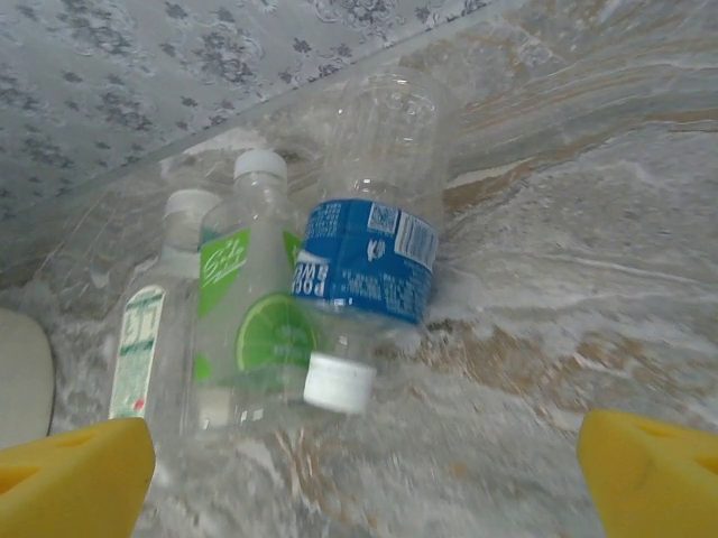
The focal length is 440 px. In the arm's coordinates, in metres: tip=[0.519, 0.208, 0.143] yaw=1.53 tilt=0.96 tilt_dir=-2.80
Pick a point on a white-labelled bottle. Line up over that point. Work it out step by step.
White-labelled bottle: pixel (153, 350)
Going straight down, the gripper lands at: (496, 447)
Offset right in the picture ≈ -0.153 m
Offset up in the picture ≈ 0.051 m
Picture right, in the arm's axes = (cos(yaw), sin(yaw)) = (cos(1.53), sin(1.53)) = (0.041, 0.999)
Picture up, in the arm's axes = (-sin(yaw), cos(yaw)) = (-0.999, 0.041)
Move = offset right · picture right + offset up · picture up = -0.153 · (0.041, 0.999) + 0.051 · (-0.999, 0.041) = (-0.057, -0.151) m
Goal = tip + move = (0.519, 0.208) + (-0.057, -0.151) = (0.462, 0.057) m
Distance to move = √((-0.057)² + (-0.151)²) = 0.161 m
Lined up before the move (within 0.02 m)? 0.161 ≥ 0.02, so no
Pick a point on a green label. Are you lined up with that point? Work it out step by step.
Green label: pixel (222, 257)
Going straight down, the gripper lands at: (496, 447)
Offset right in the picture ≈ -0.112 m
Offset up in the picture ≈ 0.094 m
Picture right, in the arm's axes = (cos(yaw), sin(yaw)) = (cos(1.53), sin(1.53)) = (0.041, 0.999)
Picture up, in the arm's axes = (-sin(yaw), cos(yaw)) = (-0.999, 0.041)
Move = offset right · picture right + offset up · picture up = -0.112 · (0.041, 0.999) + 0.094 · (-0.999, 0.041) = (-0.098, -0.108) m
Goal = tip + move = (0.519, 0.208) + (-0.098, -0.108) = (0.421, 0.100) m
Distance to move = √((-0.098)² + (-0.108)²) = 0.146 m
Lined up (within 0.02 m)? 0.146 ≥ 0.02, so no
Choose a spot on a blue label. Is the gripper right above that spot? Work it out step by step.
Blue label: pixel (367, 254)
Going straight down, the gripper lands at: (496, 447)
Offset right in the picture ≈ -0.028 m
Offset up in the picture ≈ 0.074 m
Picture right, in the arm's axes = (cos(yaw), sin(yaw)) = (cos(1.53), sin(1.53)) = (0.041, 0.999)
Picture up, in the arm's axes = (-sin(yaw), cos(yaw)) = (-0.999, 0.041)
Move = offset right · picture right + offset up · picture up = -0.028 · (0.041, 0.999) + 0.074 · (-0.999, 0.041) = (-0.075, -0.025) m
Goal = tip + move = (0.519, 0.208) + (-0.075, -0.025) = (0.444, 0.183) m
Distance to move = √((-0.075)² + (-0.025)²) = 0.079 m
Lined up (within 0.02 m)? 0.079 ≥ 0.02, so no
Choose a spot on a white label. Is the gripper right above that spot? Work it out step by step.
White label: pixel (132, 361)
Going straight down, the gripper lands at: (496, 447)
Offset right in the picture ≈ -0.167 m
Offset up in the picture ≈ 0.046 m
Picture right, in the arm's axes = (cos(yaw), sin(yaw)) = (cos(1.53), sin(1.53)) = (0.041, 0.999)
Picture up, in the arm's axes = (-sin(yaw), cos(yaw)) = (-0.999, 0.041)
Move = offset right · picture right + offset up · picture up = -0.167 · (0.041, 0.999) + 0.046 · (-0.999, 0.041) = (-0.053, -0.165) m
Goal = tip + move = (0.519, 0.208) + (-0.053, -0.165) = (0.466, 0.043) m
Distance to move = √((-0.053)² + (-0.165)²) = 0.173 m
Lined up (within 0.02 m)? 0.173 ≥ 0.02, so no
